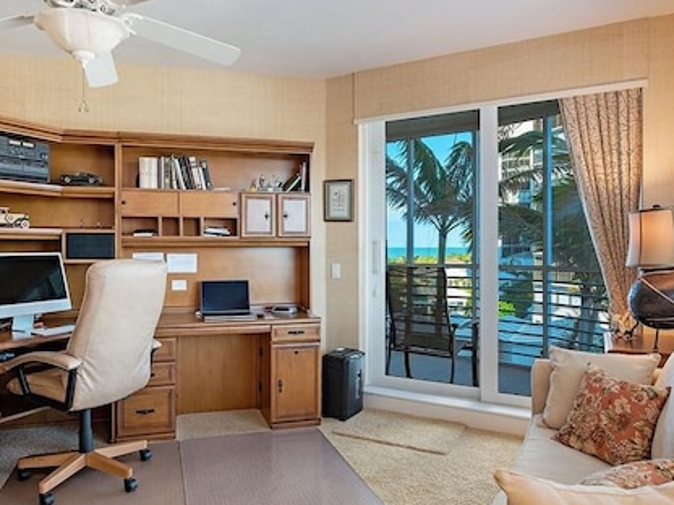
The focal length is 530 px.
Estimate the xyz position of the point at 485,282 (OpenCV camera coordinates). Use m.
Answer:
(1.08, 0.22, 3.92)

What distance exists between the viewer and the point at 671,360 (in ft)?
7.44

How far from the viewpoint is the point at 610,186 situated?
347 cm

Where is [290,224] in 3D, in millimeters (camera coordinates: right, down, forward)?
(-362, -220, 4036)

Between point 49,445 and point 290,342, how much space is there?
170 centimetres

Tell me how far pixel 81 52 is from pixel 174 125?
2.15 m

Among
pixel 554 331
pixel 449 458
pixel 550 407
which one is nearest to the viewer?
pixel 550 407

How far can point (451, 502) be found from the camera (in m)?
2.67

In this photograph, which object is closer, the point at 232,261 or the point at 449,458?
the point at 449,458

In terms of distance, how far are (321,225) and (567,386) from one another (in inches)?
94.5

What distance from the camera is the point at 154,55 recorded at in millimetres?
3771

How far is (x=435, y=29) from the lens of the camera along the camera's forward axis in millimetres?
3440

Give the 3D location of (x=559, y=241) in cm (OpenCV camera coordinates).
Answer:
(154, -7, 374)

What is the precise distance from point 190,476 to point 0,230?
1948 millimetres

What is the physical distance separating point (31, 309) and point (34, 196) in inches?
35.0

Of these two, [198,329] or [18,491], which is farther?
[198,329]

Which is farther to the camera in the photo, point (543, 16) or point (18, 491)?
point (543, 16)

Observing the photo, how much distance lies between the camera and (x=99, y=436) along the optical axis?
3451 mm

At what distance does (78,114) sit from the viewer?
12.5 ft

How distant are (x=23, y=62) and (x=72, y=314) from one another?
6.13ft

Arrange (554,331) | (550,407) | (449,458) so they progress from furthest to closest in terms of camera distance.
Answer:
(554,331) > (449,458) > (550,407)

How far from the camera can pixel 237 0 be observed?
2.96 meters

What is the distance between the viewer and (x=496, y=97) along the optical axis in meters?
3.73
